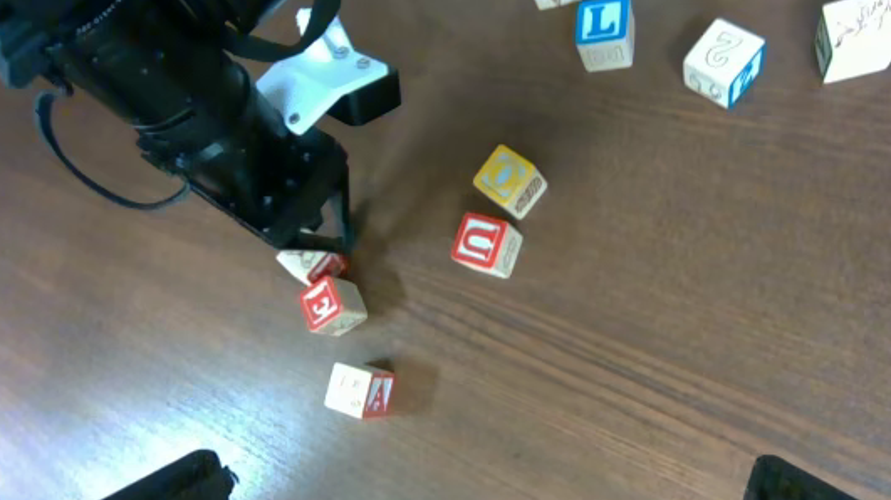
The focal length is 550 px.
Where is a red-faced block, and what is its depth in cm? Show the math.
Position in the image: (485, 247)
Opposite edges: (458, 235), (517, 254)
Size in the image = √((517 - 458)² + (254 - 235)²) = 62 px
Physical size ≈ 3.9 cm
Distance = focal length · physical size / size in the image = 550 · 3.9 / 62 = 34.6 cm
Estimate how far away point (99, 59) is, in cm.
20.6
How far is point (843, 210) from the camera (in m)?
0.288
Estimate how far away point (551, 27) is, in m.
0.379
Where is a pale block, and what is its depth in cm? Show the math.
Position in the image: (725, 59)
Opposite edges: (696, 42), (751, 81)
Size in the image = √((751 - 696)² + (81 - 42)²) = 67 px
Physical size ≈ 3.8 cm
Distance = focal length · physical size / size in the image = 550 · 3.8 / 67 = 31.2 cm
